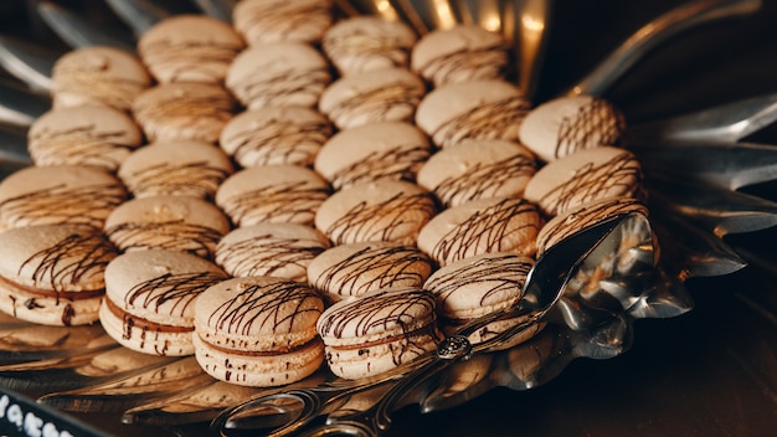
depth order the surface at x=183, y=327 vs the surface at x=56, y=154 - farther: The surface at x=56, y=154.
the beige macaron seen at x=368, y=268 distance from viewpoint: 46.7 cm.
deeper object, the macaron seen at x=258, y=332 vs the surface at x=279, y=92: The surface at x=279, y=92.
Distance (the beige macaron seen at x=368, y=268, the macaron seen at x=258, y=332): 5.3 cm.
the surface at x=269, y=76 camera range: 60.2 cm.
